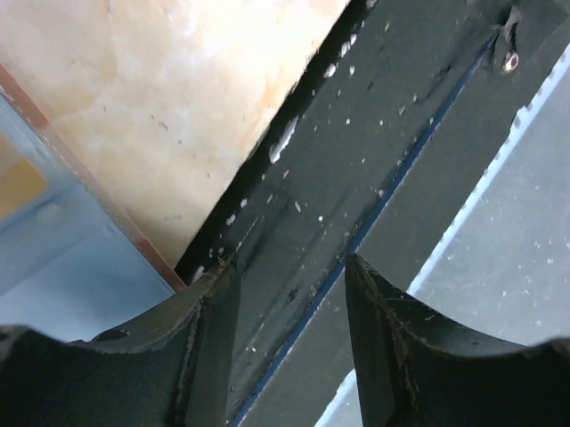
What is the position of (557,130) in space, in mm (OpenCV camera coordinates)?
(166, -51, 228)

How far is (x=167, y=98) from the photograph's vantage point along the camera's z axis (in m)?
0.120

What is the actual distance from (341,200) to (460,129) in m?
0.070

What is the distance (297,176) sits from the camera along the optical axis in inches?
6.02

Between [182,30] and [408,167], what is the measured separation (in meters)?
0.115

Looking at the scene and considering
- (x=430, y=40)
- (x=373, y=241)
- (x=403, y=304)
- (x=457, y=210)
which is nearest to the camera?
(x=403, y=304)

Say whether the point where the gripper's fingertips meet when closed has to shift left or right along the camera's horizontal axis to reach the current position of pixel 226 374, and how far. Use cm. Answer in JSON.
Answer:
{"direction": "left", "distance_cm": 2.1}

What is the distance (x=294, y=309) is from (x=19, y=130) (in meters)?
0.126

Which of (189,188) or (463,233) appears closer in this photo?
(189,188)

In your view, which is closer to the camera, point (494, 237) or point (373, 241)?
point (373, 241)

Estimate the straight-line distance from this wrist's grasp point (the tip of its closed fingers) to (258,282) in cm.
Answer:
2.2

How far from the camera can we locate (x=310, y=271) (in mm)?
175

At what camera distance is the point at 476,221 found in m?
0.220

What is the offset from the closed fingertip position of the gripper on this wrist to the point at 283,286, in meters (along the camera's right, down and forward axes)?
(-0.003, 0.013, 0.021)

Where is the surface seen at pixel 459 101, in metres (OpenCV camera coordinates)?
(0.081, -0.052, 0.176)

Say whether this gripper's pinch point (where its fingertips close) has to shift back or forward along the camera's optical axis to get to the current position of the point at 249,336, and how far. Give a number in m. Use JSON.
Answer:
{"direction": "forward", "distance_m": 0.023}

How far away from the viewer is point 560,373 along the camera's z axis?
1.37 inches

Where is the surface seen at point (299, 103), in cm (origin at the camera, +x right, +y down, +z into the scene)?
(0.5, -4.1, 14.3)

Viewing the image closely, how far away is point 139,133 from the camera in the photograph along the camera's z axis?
12.0 centimetres

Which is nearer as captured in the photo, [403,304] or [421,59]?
[403,304]

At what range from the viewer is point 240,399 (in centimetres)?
18.3

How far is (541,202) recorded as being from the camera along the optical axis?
0.250m

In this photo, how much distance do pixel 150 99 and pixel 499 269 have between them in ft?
0.794

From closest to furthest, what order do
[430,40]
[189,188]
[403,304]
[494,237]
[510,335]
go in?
[403,304]
[189,188]
[430,40]
[494,237]
[510,335]

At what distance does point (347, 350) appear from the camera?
204 millimetres

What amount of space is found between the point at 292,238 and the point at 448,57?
0.345ft

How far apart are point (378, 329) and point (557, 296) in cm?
31.9
